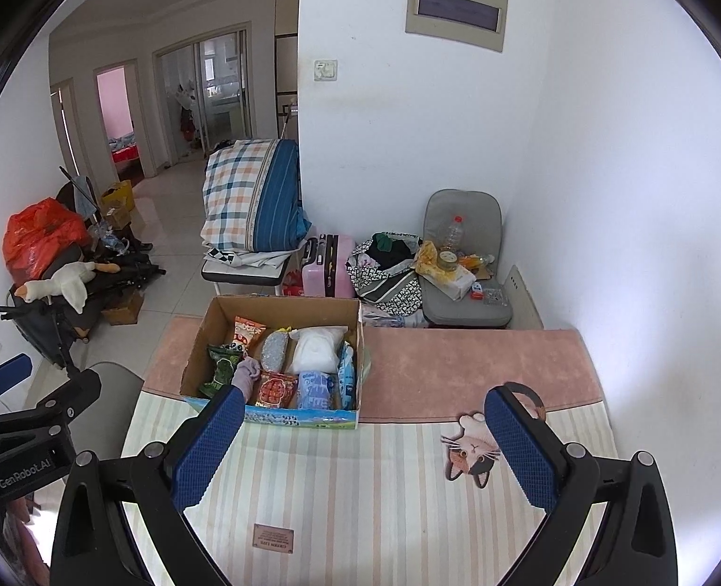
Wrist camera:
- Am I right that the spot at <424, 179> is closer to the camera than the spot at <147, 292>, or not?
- Yes
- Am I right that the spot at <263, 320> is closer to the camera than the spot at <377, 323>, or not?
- Yes
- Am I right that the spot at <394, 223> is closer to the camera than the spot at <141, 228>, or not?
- Yes
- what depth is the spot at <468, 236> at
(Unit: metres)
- Approximately 1.25 m
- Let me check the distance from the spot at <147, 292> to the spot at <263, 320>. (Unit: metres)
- Approximately 1.72 m
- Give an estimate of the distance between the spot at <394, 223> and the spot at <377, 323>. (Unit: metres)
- Approximately 0.48 m
